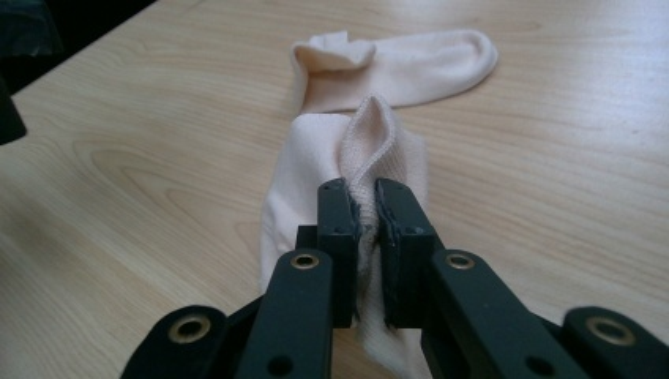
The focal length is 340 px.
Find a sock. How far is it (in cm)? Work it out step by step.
Position in the image: (417, 68)
Edges: (295, 74), (496, 60)
Size in the image = sqrt((496 - 295)^2 + (74 - 60)^2) = 201 px
True size ≈ 12.5 cm
Depth = focal length * true size / size in the image = 340 * 12.5 / 201 = 21.1 cm
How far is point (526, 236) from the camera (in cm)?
14.8
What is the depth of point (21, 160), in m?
0.269
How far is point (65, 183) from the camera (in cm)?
23.9
